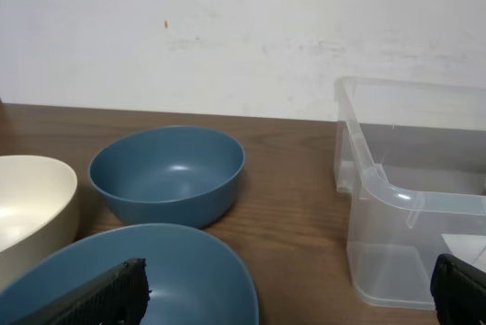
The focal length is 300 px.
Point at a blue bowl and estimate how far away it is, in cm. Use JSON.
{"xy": [164, 173], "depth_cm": 40.1}
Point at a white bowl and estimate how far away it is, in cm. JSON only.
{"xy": [31, 180], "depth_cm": 33.3}
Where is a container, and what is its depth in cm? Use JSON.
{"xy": [422, 132], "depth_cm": 44.1}
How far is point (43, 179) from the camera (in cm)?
33.1
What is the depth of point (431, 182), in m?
0.436
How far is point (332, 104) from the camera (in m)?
0.588
